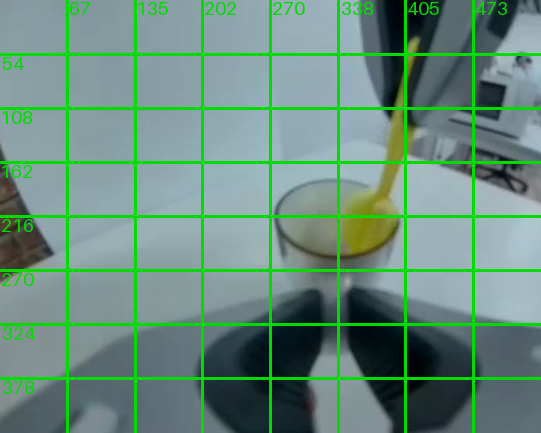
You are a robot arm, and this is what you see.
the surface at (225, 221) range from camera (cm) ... 28.9
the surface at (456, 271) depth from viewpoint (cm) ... 16.3
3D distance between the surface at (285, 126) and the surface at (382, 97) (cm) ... 52.8
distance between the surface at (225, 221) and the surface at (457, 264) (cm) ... 27.9
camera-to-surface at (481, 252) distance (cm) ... 16.8
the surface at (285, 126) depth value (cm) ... 57.3
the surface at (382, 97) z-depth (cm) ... 8.3
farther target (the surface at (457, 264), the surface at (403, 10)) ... surface at (457, 264)
